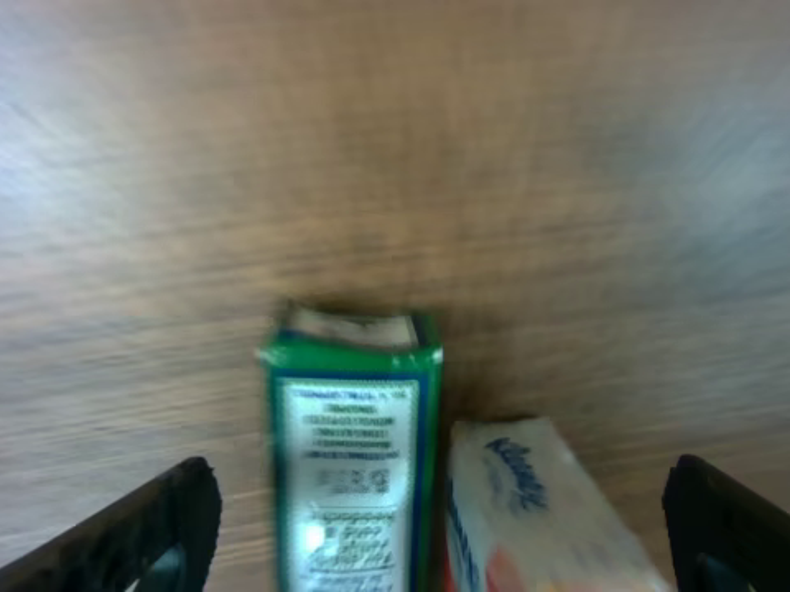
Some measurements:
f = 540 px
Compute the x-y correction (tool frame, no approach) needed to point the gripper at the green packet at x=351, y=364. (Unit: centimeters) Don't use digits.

Left by two centimetres, up by two centimetres

